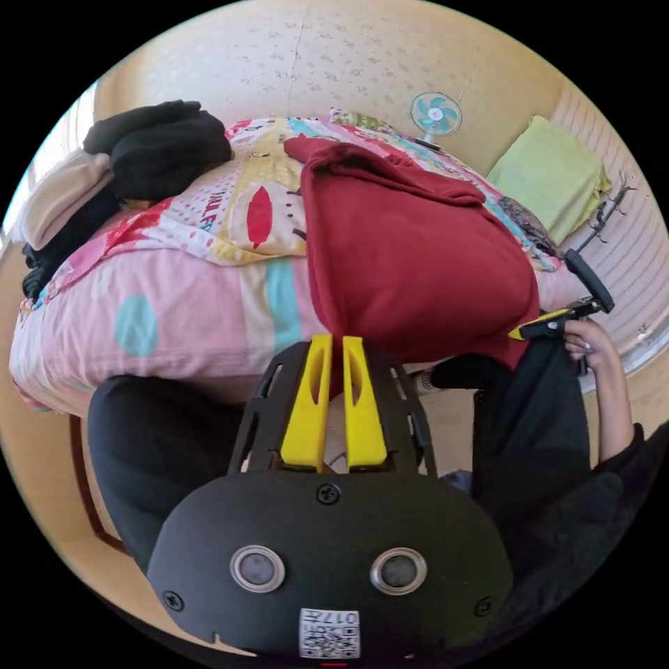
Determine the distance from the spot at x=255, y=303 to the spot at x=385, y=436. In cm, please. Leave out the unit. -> 19.6
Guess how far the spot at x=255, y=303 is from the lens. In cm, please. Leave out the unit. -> 20.9
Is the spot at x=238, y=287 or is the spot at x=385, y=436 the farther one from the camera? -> spot at x=238, y=287
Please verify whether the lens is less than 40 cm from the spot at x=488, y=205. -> No
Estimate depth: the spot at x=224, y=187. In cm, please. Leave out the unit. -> 27.7
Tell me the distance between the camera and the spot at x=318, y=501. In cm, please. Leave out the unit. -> 4.4
